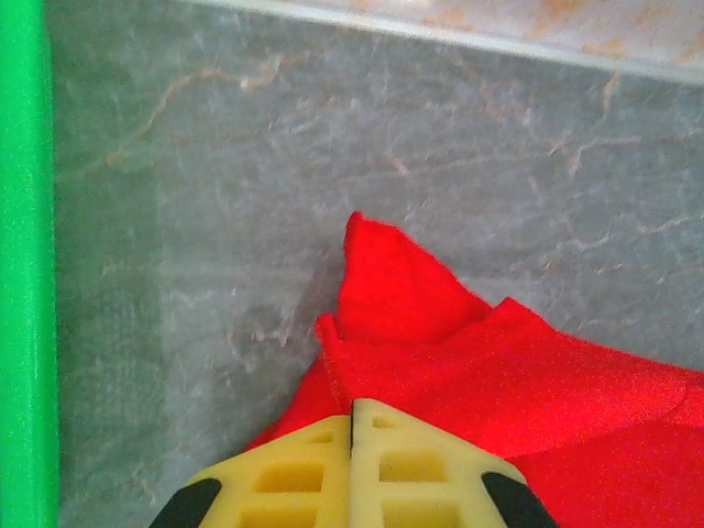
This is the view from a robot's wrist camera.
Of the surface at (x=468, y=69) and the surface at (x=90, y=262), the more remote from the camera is the surface at (x=468, y=69).
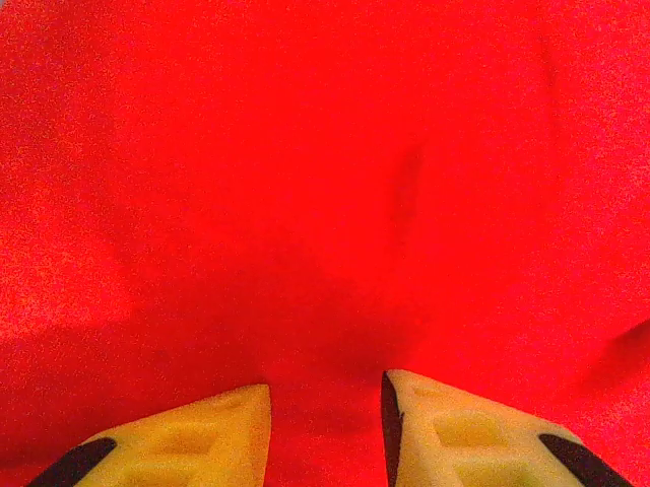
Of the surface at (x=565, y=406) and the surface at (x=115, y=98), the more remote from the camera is the surface at (x=565, y=406).
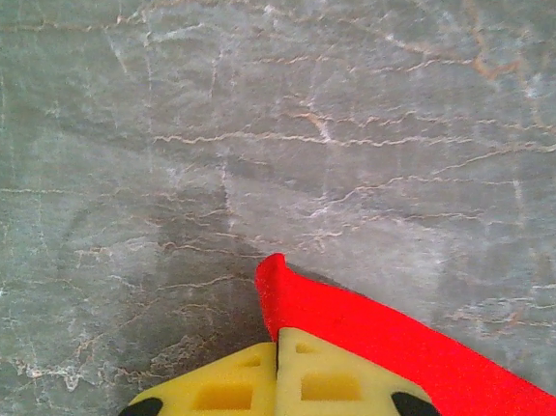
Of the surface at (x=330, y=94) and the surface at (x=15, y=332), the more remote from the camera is the surface at (x=330, y=94).
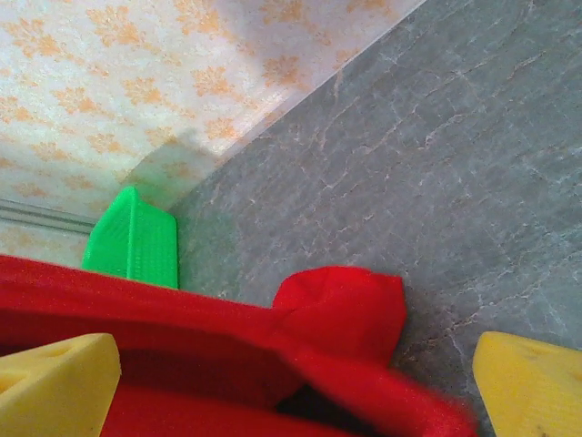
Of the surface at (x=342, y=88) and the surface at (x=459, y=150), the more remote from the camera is the surface at (x=342, y=88).
